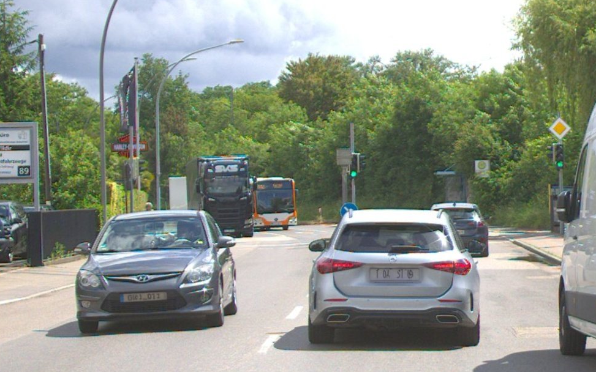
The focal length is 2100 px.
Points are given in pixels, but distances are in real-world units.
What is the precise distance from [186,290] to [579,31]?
52.1 metres

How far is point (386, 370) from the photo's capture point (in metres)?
18.5

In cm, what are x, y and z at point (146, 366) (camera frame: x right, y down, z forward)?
(-139, 164, 1932)

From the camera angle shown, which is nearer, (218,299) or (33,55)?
(218,299)

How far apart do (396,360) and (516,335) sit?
4.11m

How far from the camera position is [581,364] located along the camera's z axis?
19431 millimetres

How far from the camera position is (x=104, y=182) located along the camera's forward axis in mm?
64941

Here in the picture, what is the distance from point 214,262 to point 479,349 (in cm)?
545

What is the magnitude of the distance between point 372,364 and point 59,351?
4.04 meters

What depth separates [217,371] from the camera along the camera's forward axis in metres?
18.4

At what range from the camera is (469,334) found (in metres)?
20.9

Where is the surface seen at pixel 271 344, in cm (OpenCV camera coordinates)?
(-27, 164, 2191)

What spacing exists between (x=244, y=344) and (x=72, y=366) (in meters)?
2.74

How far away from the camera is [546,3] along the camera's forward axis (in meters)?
77.7

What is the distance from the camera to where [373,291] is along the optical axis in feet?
68.4

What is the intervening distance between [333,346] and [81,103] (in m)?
52.6

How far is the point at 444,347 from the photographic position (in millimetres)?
21549

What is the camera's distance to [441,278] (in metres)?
20.9

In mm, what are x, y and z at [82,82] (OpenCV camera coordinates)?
(-7502, -3568, 73706)
